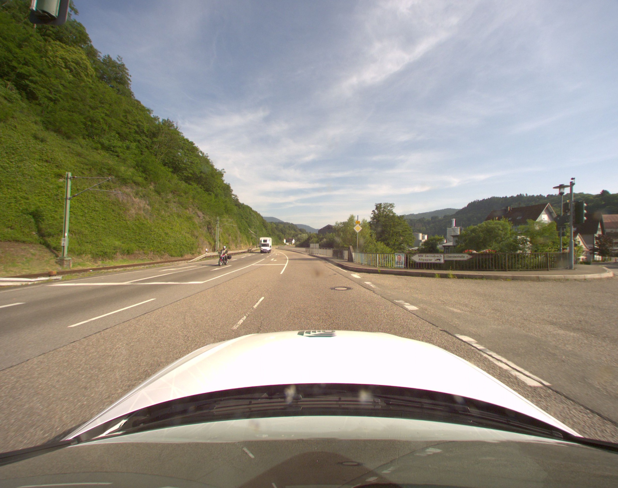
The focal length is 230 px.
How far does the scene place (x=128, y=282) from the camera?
10951 mm

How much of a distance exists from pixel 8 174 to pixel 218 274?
25513 millimetres

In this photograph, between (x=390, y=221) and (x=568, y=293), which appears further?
(x=390, y=221)

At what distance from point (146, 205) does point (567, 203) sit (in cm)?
4609

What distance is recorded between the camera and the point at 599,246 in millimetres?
72872

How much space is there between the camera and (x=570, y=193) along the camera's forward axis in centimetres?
1233

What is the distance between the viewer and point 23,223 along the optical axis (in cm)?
1933

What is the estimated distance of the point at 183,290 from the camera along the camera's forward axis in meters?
8.48

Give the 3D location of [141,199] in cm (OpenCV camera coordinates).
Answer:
(-2631, -650, 3547)

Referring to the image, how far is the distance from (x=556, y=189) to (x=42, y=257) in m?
37.2

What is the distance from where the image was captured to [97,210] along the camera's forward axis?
27.2 metres

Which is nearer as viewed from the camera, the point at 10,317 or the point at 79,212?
the point at 10,317

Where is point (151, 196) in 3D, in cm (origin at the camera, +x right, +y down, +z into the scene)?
(-2690, -759, 3834)

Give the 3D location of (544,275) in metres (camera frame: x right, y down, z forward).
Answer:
(10.14, 1.41, 10.13)

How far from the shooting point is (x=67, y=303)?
21.9 feet

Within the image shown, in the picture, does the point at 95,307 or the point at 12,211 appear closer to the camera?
the point at 95,307

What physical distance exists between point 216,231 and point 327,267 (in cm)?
3860

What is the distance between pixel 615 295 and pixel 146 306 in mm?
13646

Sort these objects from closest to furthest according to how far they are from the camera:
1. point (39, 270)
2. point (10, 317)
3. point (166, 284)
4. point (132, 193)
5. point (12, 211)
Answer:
point (10, 317)
point (166, 284)
point (39, 270)
point (12, 211)
point (132, 193)

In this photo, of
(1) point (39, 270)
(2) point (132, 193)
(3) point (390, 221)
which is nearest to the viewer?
(1) point (39, 270)

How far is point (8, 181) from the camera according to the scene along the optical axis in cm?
2106

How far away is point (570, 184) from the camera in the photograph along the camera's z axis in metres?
12.3

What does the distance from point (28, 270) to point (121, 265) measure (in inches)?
256
